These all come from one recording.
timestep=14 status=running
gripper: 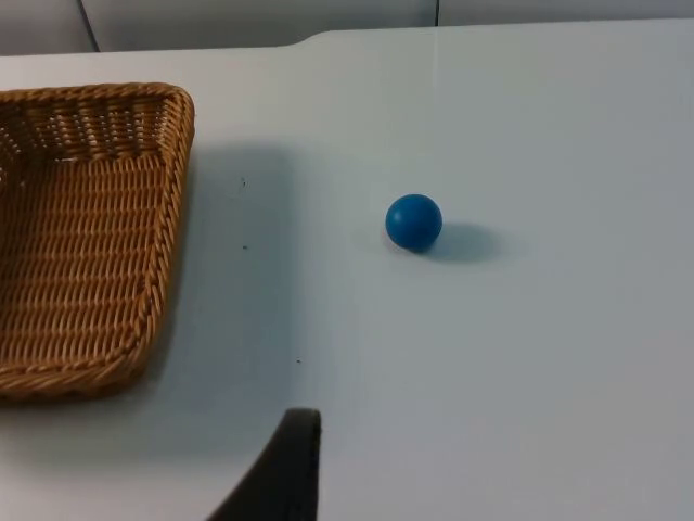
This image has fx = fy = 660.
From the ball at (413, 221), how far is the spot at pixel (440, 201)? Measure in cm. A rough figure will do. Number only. 8
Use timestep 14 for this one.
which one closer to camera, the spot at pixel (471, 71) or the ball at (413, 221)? ball at (413, 221)
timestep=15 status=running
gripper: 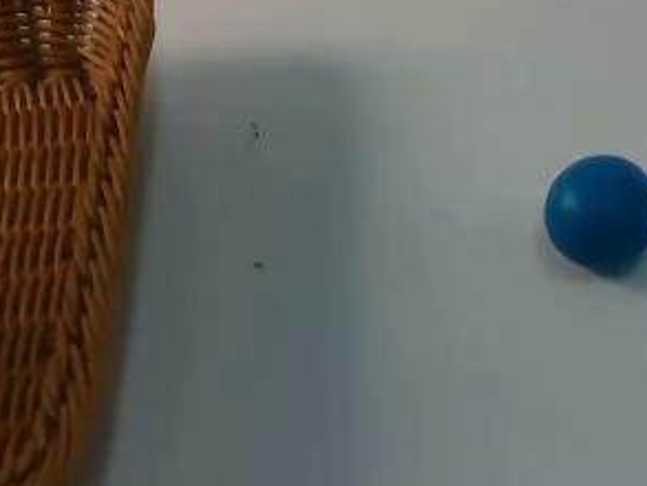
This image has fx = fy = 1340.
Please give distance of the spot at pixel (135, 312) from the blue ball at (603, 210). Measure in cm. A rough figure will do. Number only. 19
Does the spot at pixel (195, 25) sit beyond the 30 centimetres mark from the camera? yes
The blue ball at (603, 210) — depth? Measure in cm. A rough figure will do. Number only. 50
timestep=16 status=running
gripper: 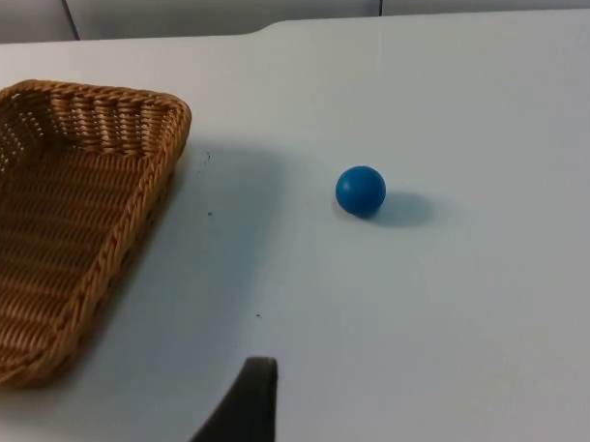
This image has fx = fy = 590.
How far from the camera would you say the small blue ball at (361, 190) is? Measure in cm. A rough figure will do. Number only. 51
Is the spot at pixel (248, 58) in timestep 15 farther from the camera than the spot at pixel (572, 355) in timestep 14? yes
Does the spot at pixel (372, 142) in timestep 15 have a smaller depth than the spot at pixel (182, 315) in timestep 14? no
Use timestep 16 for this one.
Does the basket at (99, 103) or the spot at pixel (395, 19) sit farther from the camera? spot at pixel (395, 19)
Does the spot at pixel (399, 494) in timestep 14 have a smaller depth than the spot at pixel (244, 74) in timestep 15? yes
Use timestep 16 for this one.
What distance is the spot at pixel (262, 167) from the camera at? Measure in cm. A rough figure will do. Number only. 59
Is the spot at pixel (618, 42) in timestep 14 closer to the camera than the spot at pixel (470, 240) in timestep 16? no
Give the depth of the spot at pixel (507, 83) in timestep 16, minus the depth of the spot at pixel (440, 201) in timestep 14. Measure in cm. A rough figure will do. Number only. 9
